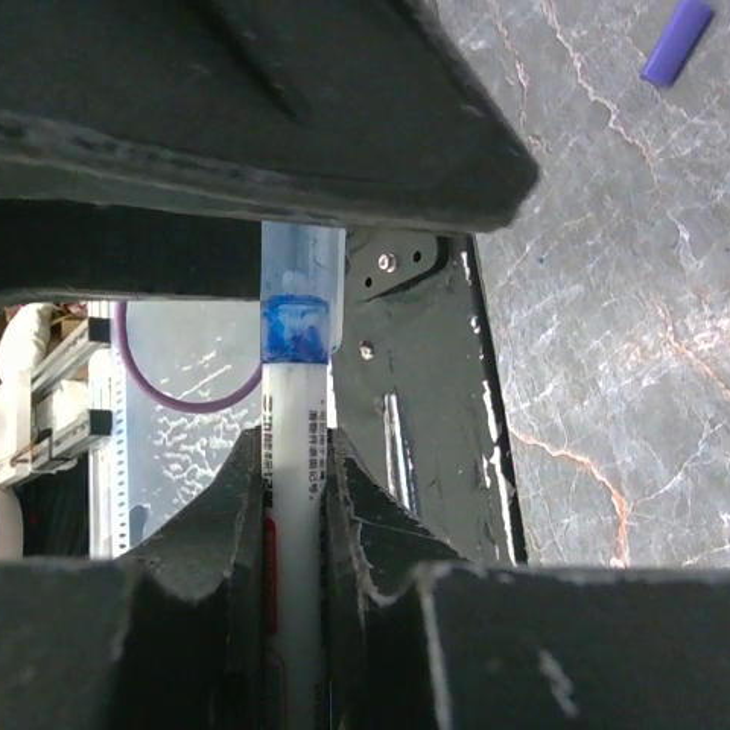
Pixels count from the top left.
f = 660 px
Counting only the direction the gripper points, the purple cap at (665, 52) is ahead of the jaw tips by 179 mm.
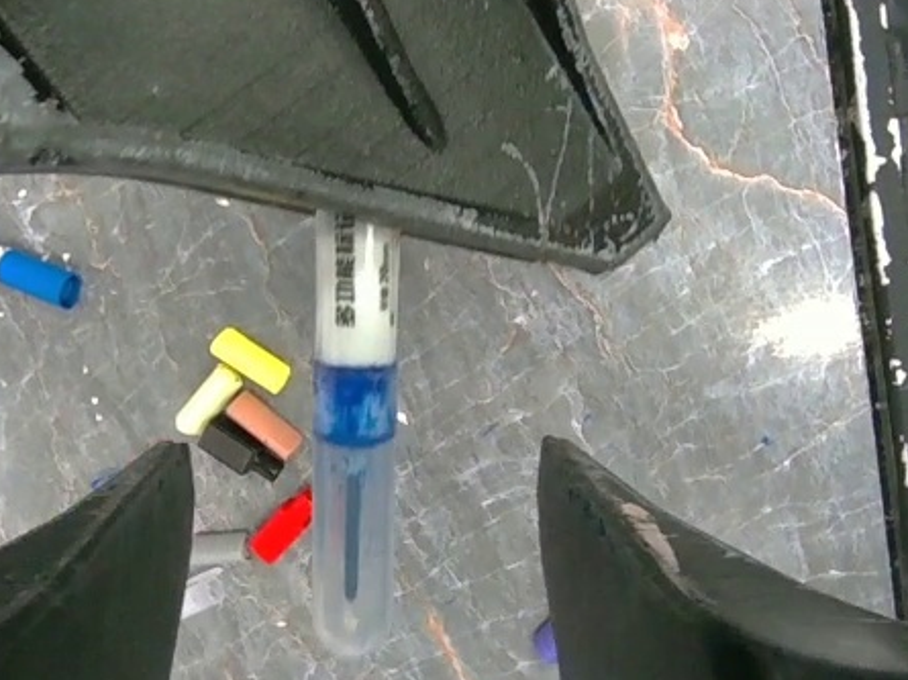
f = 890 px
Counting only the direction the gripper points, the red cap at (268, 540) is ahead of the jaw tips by 83 mm.
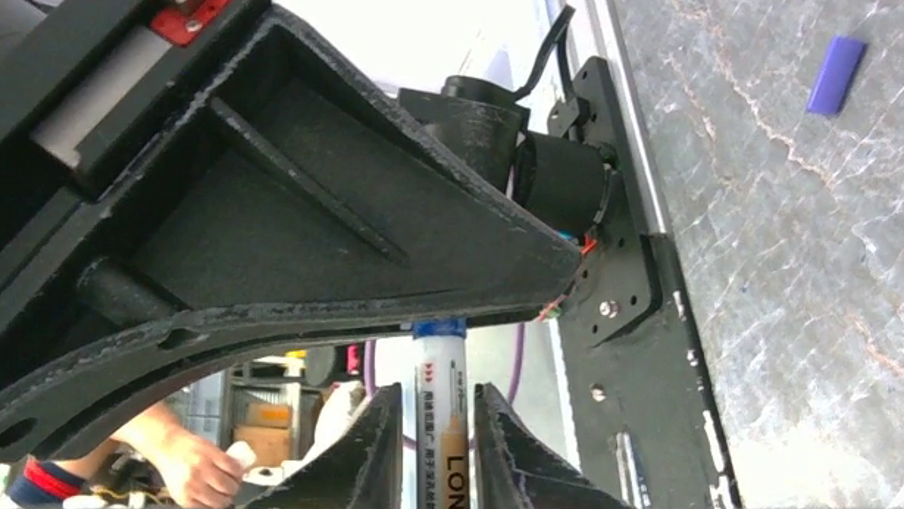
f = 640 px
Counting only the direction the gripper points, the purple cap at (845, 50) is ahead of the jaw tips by 172 mm.
